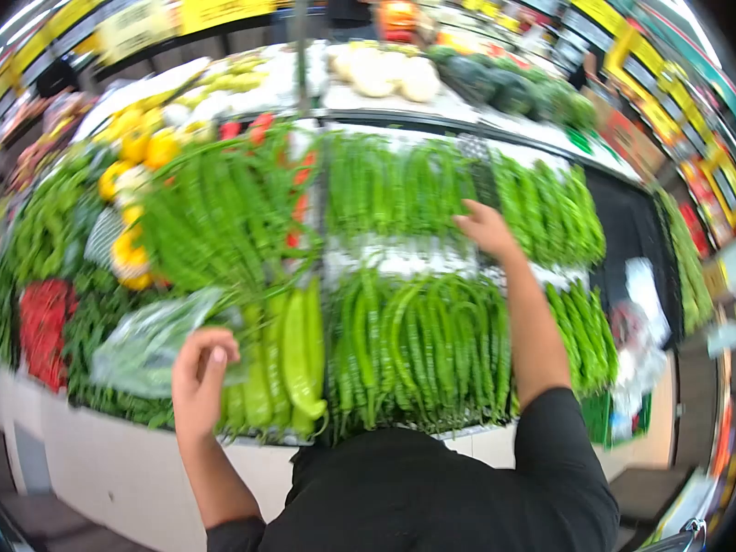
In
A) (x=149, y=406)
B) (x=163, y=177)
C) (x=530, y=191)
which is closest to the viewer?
(x=149, y=406)

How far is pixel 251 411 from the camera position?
0.401 metres

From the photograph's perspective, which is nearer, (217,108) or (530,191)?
(530,191)

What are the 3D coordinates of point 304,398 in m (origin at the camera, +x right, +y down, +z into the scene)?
(-0.098, 0.191, 0.404)

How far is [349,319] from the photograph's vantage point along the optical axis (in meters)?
0.488

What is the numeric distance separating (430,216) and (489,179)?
19.7cm

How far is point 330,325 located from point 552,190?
2.042 feet

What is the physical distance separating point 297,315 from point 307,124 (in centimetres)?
48.5

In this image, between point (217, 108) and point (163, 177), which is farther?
point (217, 108)

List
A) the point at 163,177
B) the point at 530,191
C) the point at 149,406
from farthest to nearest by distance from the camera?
1. the point at 530,191
2. the point at 163,177
3. the point at 149,406

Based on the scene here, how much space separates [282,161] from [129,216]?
37.6 centimetres

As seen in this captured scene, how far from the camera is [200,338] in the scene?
0.254 metres

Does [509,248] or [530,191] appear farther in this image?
[530,191]

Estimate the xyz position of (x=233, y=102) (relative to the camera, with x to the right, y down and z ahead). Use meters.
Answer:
(-0.395, -0.529, 0.665)

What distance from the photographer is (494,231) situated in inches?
17.94

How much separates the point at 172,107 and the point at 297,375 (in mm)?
856

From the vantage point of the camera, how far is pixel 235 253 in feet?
1.401

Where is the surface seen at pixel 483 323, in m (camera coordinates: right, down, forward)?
(0.225, 0.091, 0.514)

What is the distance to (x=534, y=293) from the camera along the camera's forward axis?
375 millimetres

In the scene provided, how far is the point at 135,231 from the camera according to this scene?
1.383 ft

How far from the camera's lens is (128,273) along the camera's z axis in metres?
0.416

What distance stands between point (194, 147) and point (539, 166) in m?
0.821

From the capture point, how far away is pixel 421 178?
2.183 feet
